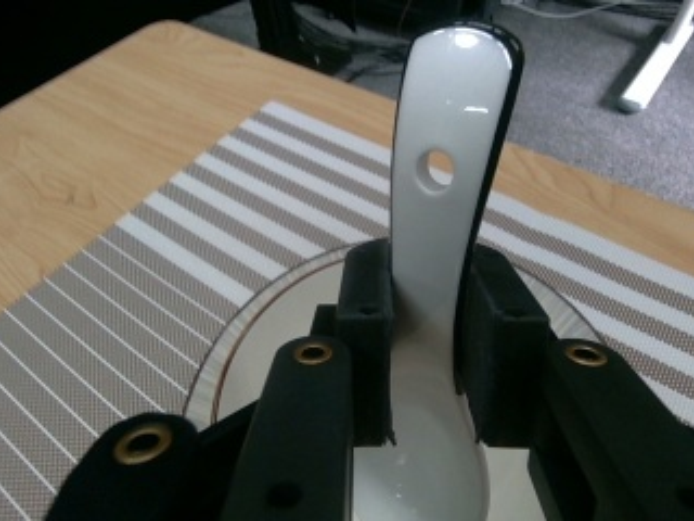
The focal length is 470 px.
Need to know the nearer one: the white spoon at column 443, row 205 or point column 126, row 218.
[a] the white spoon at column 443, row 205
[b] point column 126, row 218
a
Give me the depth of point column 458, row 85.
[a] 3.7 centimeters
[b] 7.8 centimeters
b
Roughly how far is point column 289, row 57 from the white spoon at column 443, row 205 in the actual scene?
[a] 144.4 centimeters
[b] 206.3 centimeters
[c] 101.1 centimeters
a
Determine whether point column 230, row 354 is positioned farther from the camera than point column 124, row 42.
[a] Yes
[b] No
b
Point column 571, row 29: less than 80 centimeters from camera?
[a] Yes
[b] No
b
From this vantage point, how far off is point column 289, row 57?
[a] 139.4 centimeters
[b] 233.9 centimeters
a
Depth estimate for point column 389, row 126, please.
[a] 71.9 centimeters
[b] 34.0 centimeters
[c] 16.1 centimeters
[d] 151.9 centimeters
b
